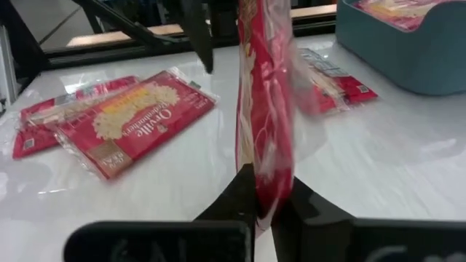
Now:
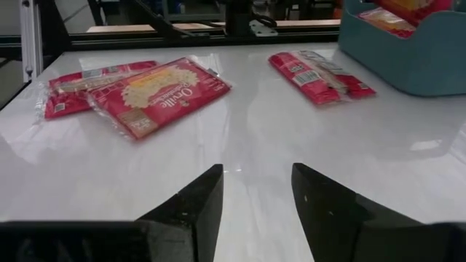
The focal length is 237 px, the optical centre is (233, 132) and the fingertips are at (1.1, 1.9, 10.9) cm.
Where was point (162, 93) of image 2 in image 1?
[138, 118]
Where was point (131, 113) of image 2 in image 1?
[103, 147]
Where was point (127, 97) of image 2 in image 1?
[98, 127]
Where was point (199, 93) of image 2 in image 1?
[179, 114]
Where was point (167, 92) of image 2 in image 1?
[143, 117]
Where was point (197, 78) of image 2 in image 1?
[178, 95]
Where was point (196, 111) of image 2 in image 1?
[177, 135]
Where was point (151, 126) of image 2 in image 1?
[124, 162]
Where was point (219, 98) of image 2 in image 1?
[202, 117]
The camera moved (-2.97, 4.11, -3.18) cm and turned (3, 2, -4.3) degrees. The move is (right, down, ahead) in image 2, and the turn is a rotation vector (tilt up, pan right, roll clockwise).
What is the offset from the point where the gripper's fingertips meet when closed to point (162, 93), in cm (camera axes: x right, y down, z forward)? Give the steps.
Match in image 1: (138, 118)
Lens distortion: small
With the camera's turn undone = (138, 118) rotated by (-3, -2, 4.3) degrees = (129, 123)
Shift in x = 129 - 162 = -33 px
Pixels from centre = 129 - 233 = -104 px
Depth = (focal length · move right - pixels from centre · move ahead) / shift = (237 · (-2.97) - (-104) · (-3.18)) / (-33) = (-703.89 - 330.72) / (-33) = -1034.61 / (-33) = 31.4 cm
Right of the camera = (x - centre x) · depth / focal length = (162 - 233) · 31.4 / 237 = -9.4 cm
Down from the camera = (y - centre y) · depth / focal length = (93 - 132) · 31.4 / 237 = -5.2 cm
Offset = (right, down, depth) - fingertips = (-9.4, -5.2, 31.4) - (1.1, 1.9, 10.9) = (-10.5, -7.1, 20.5) cm
If I closed now, would that point be between the fingertips? no
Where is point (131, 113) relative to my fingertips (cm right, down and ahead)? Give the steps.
Match in image 1: (103, 147)
Lens distortion: small
With the camera's turn undone = (103, 147) rotated by (-3, -2, 4.3) degrees = (90, 150)
Shift in x = 90 - 131 = -41 px
Pixels from centre = 90 - 233 = -143 px
Depth = (focal length · move right - pixels from centre · move ahead) / shift = (237 · (-2.97) - (-143) · (-3.18)) / (-41) = (-703.89 - 454.74) / (-41) = -1158.63 / (-41) = 28.3 cm
Right of the camera = (x - centre x) · depth / focal length = (131 - 233) · 28.3 / 237 = -12.2 cm
Down from the camera = (y - centre y) · depth / focal length = (113 - 132) · 28.3 / 237 = -2.3 cm
Offset = (right, down, depth) - fingertips = (-12.2, -2.3, 28.3) - (1.1, 1.9, 10.9) = (-13.3, -4.2, 17.4) cm
If I closed now, would that point be between the fingertips? no
